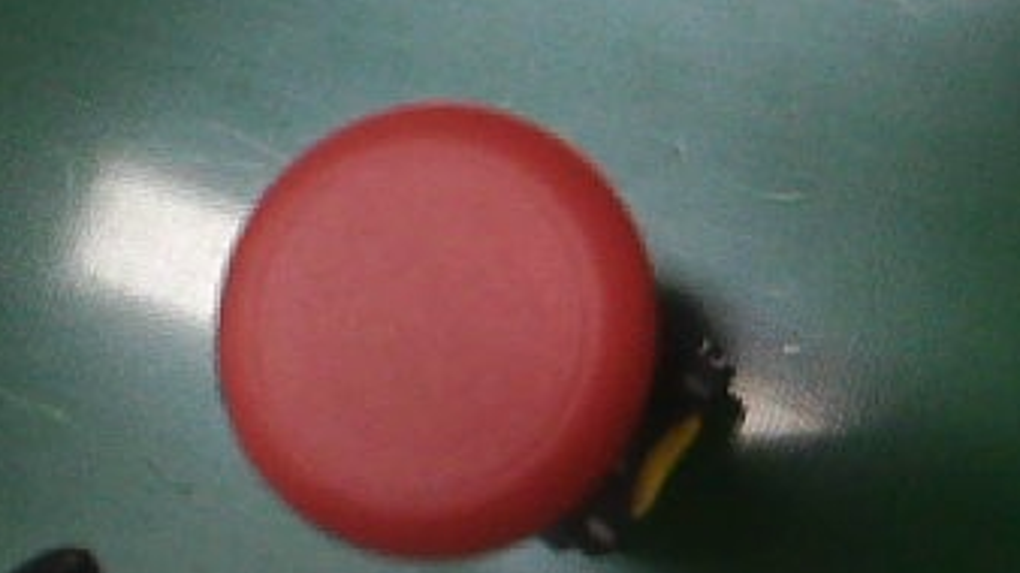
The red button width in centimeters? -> about 3.3 centimetres
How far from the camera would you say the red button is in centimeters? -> about 10.8 centimetres
